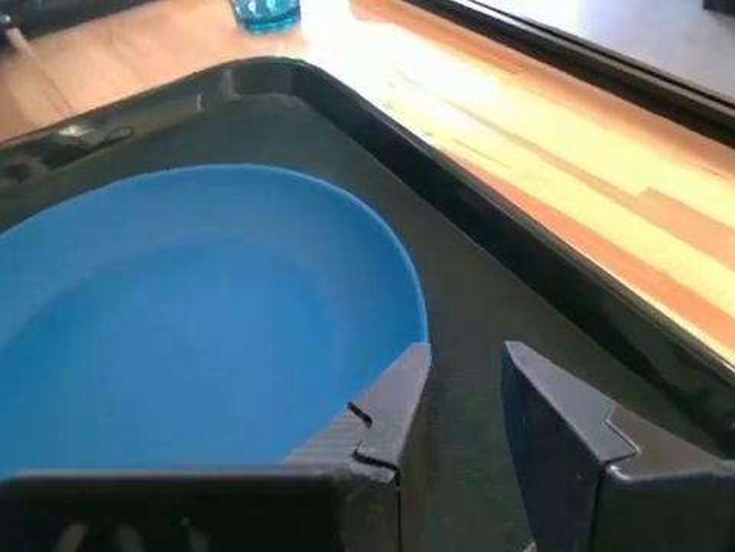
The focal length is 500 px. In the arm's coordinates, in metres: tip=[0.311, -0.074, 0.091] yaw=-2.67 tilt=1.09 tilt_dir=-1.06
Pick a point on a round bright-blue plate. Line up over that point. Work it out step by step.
Round bright-blue plate: pixel (163, 328)
Where the gripper would land: (474, 508)
Error right in the image ≈ -0.146 m
Error up in the image ≈ 0.083 m
Image right, in the arm's axes = (cos(yaw), sin(yaw)) = (cos(-2.67), sin(-2.67)) = (-0.891, -0.454)
Image up, in the arm's axes = (-sin(yaw), cos(yaw)) = (0.454, -0.891)
Move = error right × image right + error up × image up = -0.146 × (-0.891, -0.454) + 0.083 × (0.454, -0.891) = (0.168, -0.008) m
Target = tip + move = (0.311, -0.074) + (0.168, -0.008) = (0.479, -0.082) m
Distance to move = √(0.168² + (-0.008)²) = 0.168 m
Lined up before the move (within 0.02 m)? 0.168 ≥ 0.02, so no
